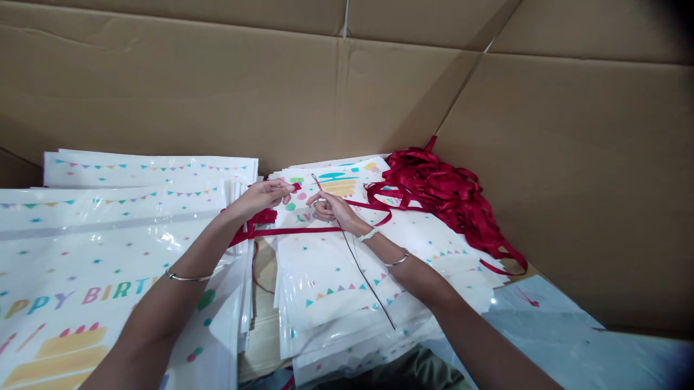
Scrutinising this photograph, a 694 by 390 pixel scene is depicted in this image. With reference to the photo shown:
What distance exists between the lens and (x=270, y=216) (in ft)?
1.43

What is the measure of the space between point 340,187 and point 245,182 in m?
0.27

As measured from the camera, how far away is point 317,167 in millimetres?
604

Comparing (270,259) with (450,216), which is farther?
(450,216)

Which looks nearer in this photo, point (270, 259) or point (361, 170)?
point (270, 259)

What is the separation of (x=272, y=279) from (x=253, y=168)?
35.6cm

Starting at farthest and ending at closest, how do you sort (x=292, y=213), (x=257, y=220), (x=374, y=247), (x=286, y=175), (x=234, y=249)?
(x=286, y=175) > (x=292, y=213) > (x=257, y=220) > (x=234, y=249) > (x=374, y=247)

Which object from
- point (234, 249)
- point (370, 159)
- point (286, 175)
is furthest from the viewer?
point (370, 159)

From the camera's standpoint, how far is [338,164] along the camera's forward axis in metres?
0.62

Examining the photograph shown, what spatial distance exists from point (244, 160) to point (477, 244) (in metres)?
0.67

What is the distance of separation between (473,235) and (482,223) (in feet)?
0.18

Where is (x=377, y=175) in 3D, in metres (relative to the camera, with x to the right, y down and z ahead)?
(0.112, -0.096, 0.592)

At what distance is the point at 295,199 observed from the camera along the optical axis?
50.0cm

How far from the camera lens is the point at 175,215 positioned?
37.0cm

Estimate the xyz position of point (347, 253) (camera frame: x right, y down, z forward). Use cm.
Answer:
(0.4, 15.9, 35.2)

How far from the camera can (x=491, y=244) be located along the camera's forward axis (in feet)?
1.34

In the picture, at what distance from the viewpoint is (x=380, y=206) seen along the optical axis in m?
0.50

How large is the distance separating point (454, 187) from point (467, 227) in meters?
0.16

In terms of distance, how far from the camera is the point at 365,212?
1.566ft

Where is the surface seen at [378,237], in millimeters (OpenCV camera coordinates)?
(63, 103, 323)

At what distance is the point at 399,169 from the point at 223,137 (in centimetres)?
54.4

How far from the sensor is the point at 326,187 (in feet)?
1.77
